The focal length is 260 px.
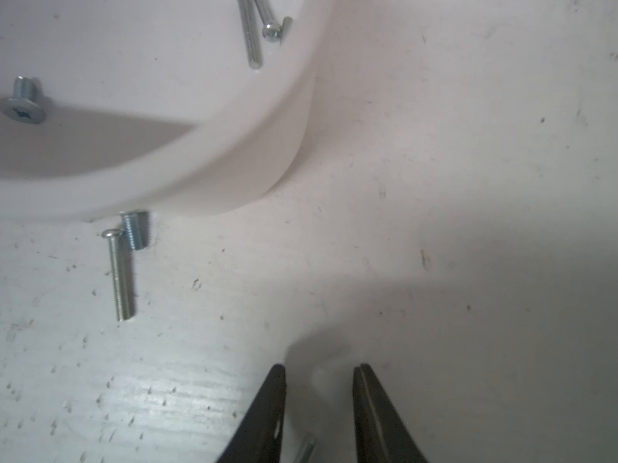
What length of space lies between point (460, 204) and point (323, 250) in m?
0.062

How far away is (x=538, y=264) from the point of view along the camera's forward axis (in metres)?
0.107

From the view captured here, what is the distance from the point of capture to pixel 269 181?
100 millimetres

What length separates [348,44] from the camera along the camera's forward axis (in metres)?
0.117

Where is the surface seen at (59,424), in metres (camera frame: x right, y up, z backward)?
(-0.094, -0.068, -0.101)

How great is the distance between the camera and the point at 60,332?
10.5 cm

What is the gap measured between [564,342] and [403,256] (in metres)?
0.073

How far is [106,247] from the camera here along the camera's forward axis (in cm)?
10.8

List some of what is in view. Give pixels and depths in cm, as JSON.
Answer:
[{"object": "flat white desktop", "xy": [468, 240], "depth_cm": 10.8}]

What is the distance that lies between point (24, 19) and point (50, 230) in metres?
0.089

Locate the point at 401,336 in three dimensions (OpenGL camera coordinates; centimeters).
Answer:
(3.7, -3.9, -10.3)

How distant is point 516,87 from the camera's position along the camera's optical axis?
116 millimetres

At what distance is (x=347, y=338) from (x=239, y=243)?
5.6 centimetres

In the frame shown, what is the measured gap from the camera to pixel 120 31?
0.117 meters

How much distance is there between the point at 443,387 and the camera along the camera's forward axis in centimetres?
10.0
